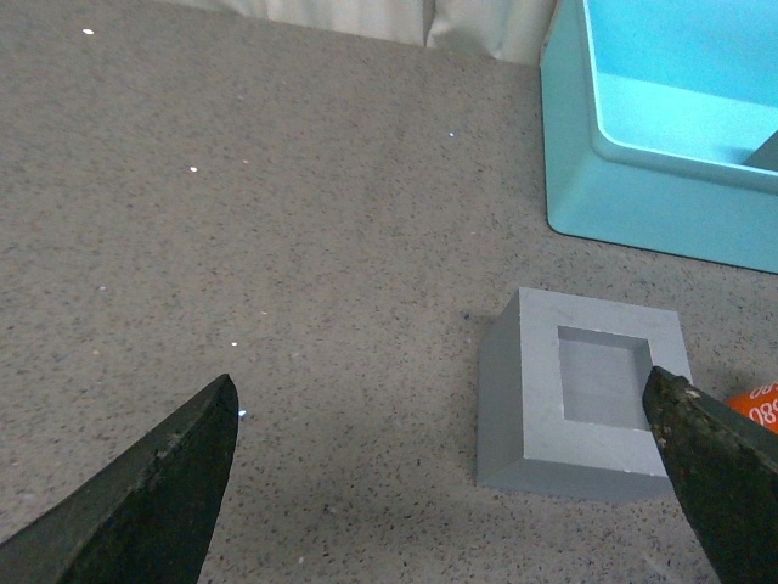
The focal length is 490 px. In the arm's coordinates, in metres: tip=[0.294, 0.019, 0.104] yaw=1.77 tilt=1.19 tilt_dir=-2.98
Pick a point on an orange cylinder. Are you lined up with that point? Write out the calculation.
Orange cylinder: at (757, 404)
Spot straight below the gripper: (367, 561)
Error right in the image ≈ 0.230 m
Error up in the image ≈ 0.082 m
Image right, in the arm's axes = (cos(yaw), sin(yaw)) = (cos(1.77), sin(1.77)) = (-0.198, 0.980)
Image up, in the arm's axes = (-sin(yaw), cos(yaw)) = (-0.980, -0.198)
Move = error right × image right + error up × image up = 0.230 × (-0.198, 0.980) + 0.082 × (-0.980, -0.198) = (-0.126, 0.209) m
Goal = tip + move = (0.294, 0.019) + (-0.126, 0.209) = (0.168, 0.228) m
Length of the move = √((-0.126)² + 0.209²) = 0.244 m
Lined up (within 0.02 m)? 0.244 ≥ 0.02, so no
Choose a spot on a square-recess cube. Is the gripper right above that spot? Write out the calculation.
Square-recess cube: at (565, 359)
Spot straight below the gripper: (367, 561)
Error right in the image ≈ 0.095 m
Error up in the image ≈ 0.084 m
Image right, in the arm's axes = (cos(yaw), sin(yaw)) = (cos(1.77), sin(1.77)) = (-0.198, 0.980)
Image up, in the arm's axes = (-sin(yaw), cos(yaw)) = (-0.980, -0.198)
Move = error right × image right + error up × image up = 0.095 × (-0.198, 0.980) + 0.084 × (-0.980, -0.198) = (-0.101, 0.076) m
Goal = tip + move = (0.294, 0.019) + (-0.101, 0.076) = (0.193, 0.095) m
Length of the move = √((-0.101)² + 0.076²) = 0.126 m
Lined up (within 0.02 m)? 0.126 ≥ 0.02, so no
